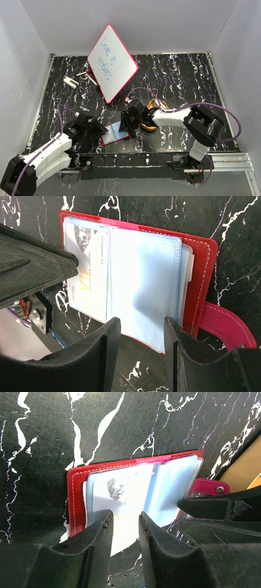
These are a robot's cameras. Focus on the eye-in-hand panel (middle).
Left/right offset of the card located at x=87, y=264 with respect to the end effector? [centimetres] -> My estimate is 5.1 cm left.
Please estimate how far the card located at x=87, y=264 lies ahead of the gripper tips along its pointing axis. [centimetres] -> Around 6.0 cm forward.
